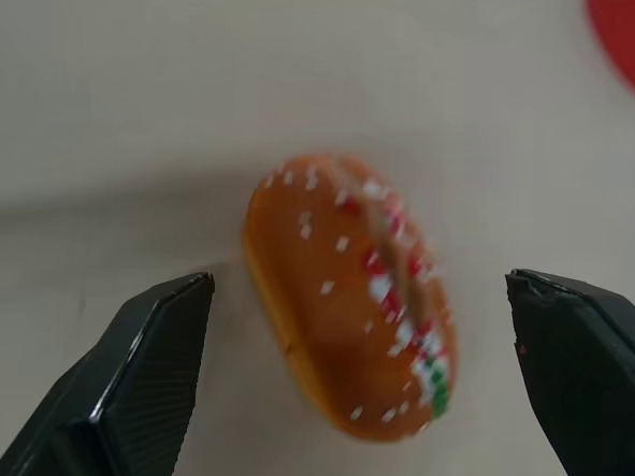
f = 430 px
measured depth of the point at 406,413: 10 centimetres.
measured depth of the point at 420,387: 10 centimetres.
measured depth of the point at 372,340: 10 centimetres.
measured depth of the point at 119,369: 6 centimetres.
